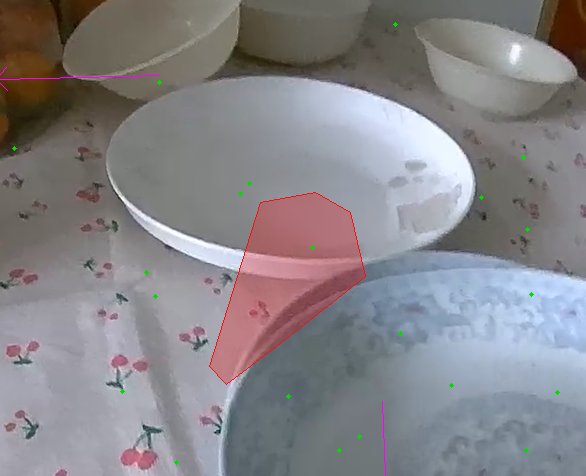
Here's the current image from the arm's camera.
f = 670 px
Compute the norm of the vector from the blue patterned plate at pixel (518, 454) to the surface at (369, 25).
45.8 cm

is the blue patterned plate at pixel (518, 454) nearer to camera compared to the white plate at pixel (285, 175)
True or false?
true

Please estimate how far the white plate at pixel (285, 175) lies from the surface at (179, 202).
6.0 cm

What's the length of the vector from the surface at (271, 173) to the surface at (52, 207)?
11.2 cm

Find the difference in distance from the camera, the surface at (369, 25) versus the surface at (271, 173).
21.6 cm

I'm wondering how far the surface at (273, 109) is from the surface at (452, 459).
24.2 cm

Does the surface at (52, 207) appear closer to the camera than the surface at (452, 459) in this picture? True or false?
false

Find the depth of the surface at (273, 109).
37.1 cm

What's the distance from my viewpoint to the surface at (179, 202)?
31.8 cm

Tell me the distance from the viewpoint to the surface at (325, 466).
16.8 cm

